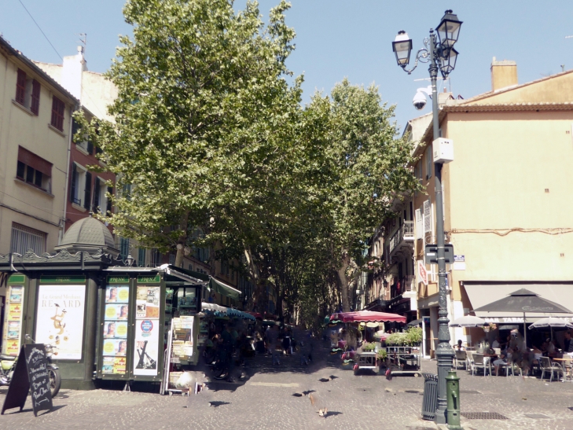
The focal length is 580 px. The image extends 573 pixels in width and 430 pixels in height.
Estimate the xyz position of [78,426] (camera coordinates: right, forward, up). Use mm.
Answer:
(-3207, 8974, -3255)

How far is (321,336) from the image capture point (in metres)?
63.3

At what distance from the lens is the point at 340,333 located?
34565 millimetres

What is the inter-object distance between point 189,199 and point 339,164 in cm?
1624

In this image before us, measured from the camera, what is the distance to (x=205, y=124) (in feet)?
69.5

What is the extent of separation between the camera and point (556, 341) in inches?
957

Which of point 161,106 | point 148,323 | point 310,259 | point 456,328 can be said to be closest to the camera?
point 148,323

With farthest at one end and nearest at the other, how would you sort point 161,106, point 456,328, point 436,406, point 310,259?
point 310,259 → point 456,328 → point 161,106 → point 436,406

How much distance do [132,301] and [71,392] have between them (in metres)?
2.24

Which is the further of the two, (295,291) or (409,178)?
(295,291)

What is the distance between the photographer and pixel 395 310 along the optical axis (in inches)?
1548

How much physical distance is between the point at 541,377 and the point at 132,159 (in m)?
15.5

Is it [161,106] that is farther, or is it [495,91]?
[495,91]

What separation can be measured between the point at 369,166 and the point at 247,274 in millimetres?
14444

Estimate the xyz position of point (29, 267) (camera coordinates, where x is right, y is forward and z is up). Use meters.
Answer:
(-5.66, 12.84, -1.16)

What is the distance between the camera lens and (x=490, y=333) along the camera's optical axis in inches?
995

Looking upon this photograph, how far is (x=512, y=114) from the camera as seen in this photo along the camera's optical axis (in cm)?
2665

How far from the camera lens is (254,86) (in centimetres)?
2061

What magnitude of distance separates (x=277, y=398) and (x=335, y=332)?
2335cm

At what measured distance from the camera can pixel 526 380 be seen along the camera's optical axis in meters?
18.0

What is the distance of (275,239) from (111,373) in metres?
17.8

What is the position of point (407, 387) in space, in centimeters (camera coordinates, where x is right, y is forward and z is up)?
(333, 1602, -473)
